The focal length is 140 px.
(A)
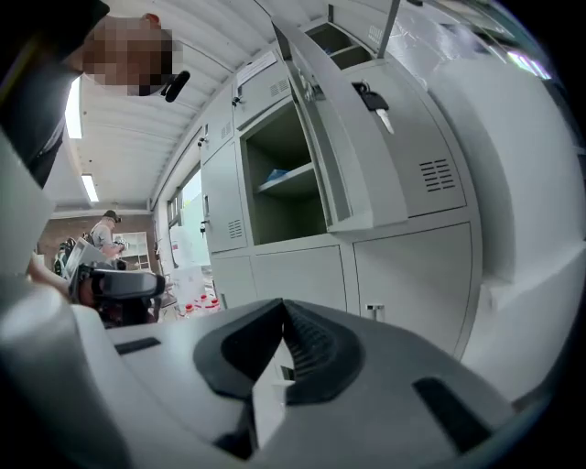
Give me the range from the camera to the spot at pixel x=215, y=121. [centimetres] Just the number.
54.9
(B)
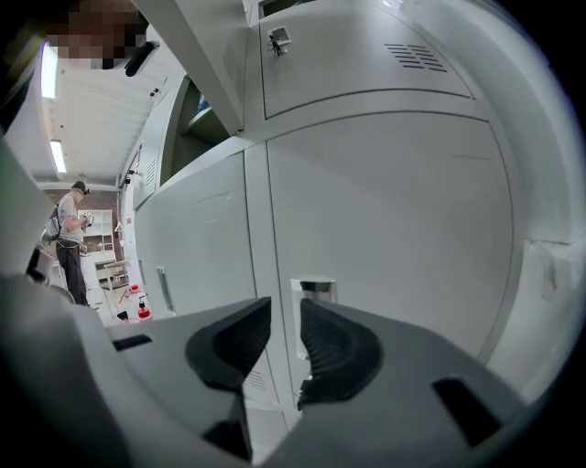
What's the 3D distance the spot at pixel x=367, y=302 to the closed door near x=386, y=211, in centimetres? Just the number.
8.1
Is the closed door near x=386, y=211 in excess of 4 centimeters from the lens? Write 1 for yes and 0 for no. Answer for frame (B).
1
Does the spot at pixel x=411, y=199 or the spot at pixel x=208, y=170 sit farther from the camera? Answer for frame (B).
spot at pixel x=208, y=170
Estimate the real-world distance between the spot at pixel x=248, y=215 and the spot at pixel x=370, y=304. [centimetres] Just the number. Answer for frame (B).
15.0
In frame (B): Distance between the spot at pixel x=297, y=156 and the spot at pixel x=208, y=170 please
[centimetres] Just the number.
12.8
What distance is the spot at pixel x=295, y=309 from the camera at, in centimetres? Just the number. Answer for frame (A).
9.3
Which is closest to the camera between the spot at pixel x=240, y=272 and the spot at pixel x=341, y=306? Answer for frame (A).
spot at pixel x=341, y=306
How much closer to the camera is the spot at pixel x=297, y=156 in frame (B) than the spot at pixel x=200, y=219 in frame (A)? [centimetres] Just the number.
203.4
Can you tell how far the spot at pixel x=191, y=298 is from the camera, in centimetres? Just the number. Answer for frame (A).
131.5
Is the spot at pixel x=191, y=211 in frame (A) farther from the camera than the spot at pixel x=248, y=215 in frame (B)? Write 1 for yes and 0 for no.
1
